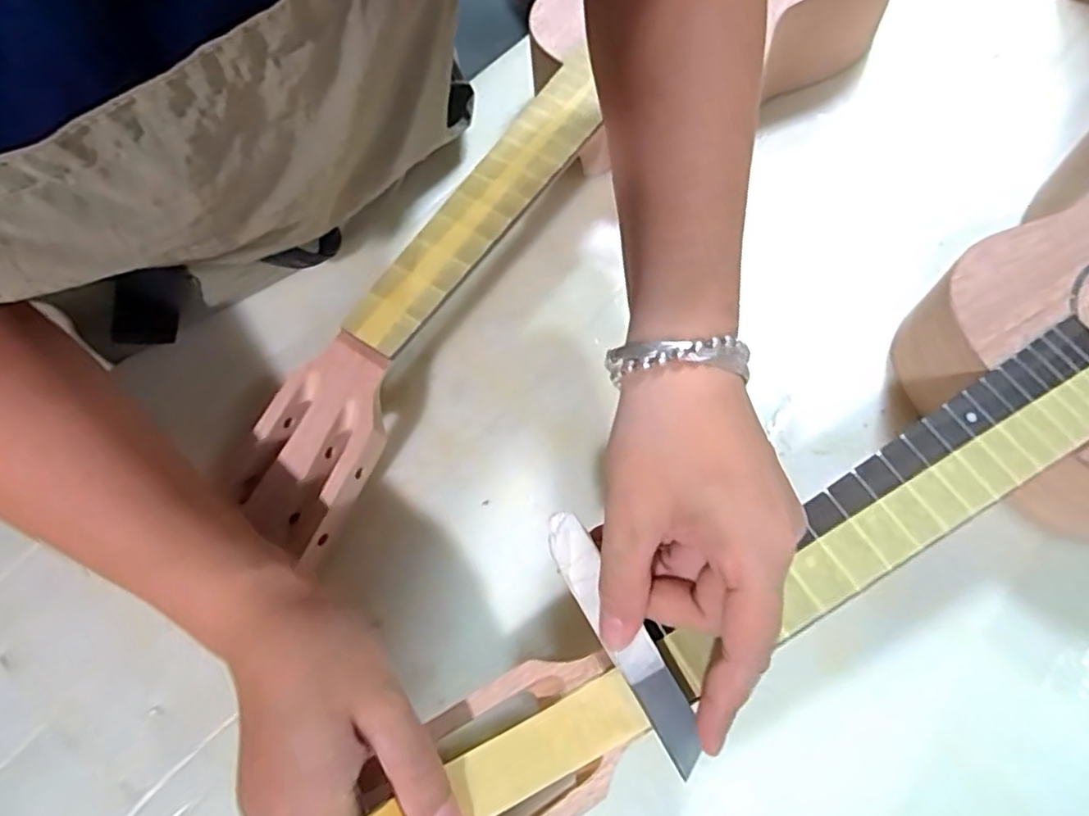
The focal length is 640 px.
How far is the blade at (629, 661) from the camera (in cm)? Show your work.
Opposite edges: (552, 515), (697, 760)
Actual span ≈ 11.0 cm
Apparent span = √((697 - 552)² + (760 - 515)²) = 285 px
Depth = focal length · actual span / apparent span = 640 · 11.0 / 285 = 24.7 cm
